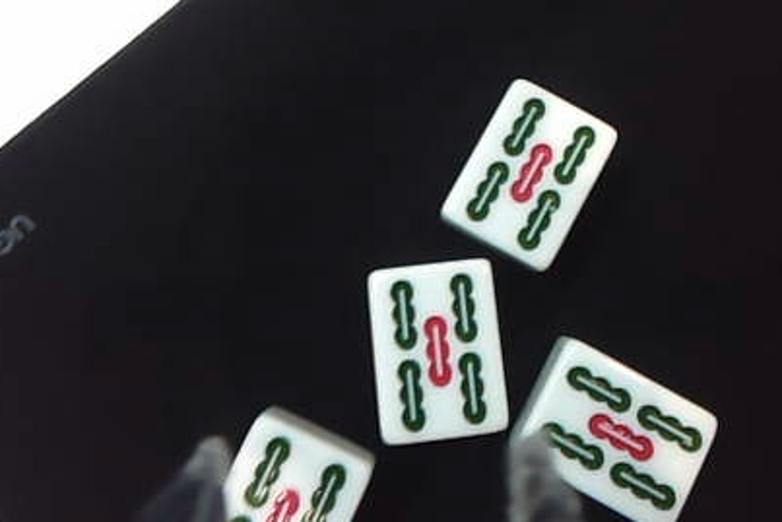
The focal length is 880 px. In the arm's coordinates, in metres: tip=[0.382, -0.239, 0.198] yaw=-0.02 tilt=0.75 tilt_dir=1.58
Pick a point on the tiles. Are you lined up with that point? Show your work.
Tiles: pixel (439, 352)
Where the gripper would land if lowered vertically: (425, 417)
Error right in the picture: about 0.003 m
Error up in the picture: about 0.017 m
Picture right, in the arm's axes = (cos(yaw), sin(yaw)) = (cos(-0.02), sin(-0.02)) = (1.000, -0.020)
Picture up, in the arm's axes = (-sin(yaw), cos(yaw)) = (0.020, 1.000)
Move = error right * picture right + error up * picture up = 0.003 * (1.000, -0.020) + 0.017 * (0.020, 1.000) = (0.003, 0.017) m
Goal = tip + move = (0.382, -0.239) + (0.003, 0.017) = (0.385, -0.222) m
Length of the move = sqrt(0.003^2 + 0.017^2) = 0.017 m
Lined up (within 0.02 m)? 0.017 < 0.02, so yes
